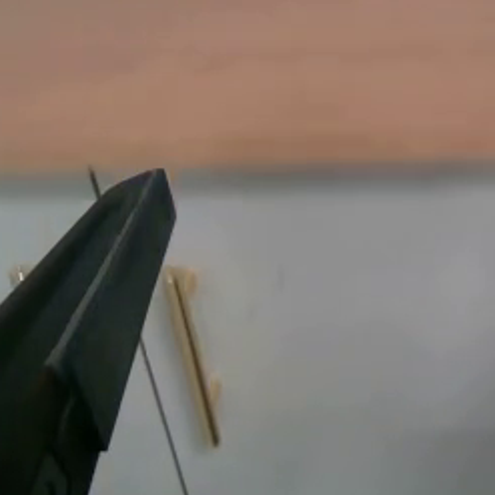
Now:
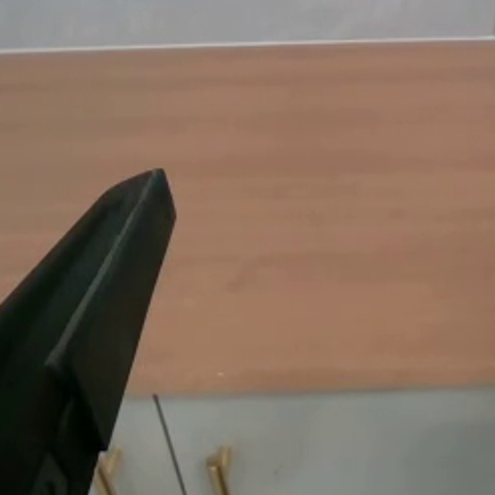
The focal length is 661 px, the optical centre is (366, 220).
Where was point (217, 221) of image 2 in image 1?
[186, 27]
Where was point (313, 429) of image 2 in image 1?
[298, 230]
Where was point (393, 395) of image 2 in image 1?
[399, 175]
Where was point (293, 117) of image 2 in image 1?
out of view
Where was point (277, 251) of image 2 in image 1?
[256, 45]
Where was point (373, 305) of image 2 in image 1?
[372, 81]
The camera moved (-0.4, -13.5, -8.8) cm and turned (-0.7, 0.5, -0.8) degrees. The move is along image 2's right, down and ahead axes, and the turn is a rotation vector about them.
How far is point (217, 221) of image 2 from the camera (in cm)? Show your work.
Same point in image 1: (186, 27)
Lens distortion: small
With the camera's turn undone = (186, 27) rotated by (0.7, -0.5, 0.8) degrees = (182, 15)
Parallax in y = 15 - 221 = -206 px
Pixels from centre = 15 - 220 = -205 px
Depth = (focal length × move down - pixels from centre × move ahead) / parallax = (661 × (-13.5) - (-205) × (-8.8)) / (-206) = (-8923.5 - 1804) / (-206) = -10727.5 / (-206) = 52.1 cm
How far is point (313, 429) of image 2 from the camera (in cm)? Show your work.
Same point in image 1: (298, 230)
Lens distortion: small
With the camera's turn undone = (298, 230) rotated by (0.7, -0.5, 0.8) degrees = (292, 221)
Parallax in y = 221 - 429 = -208 px
Pixels from centre = 221 - 220 = 1 px
Depth = (focal length × move down - pixels from centre × move ahead) / parallax = (661 × (-13.5) - 1 × (-8.8)) / (-208) = (-8923.5 - (-8.8)) / (-208) = -8914.7 / (-208) = 42.9 cm
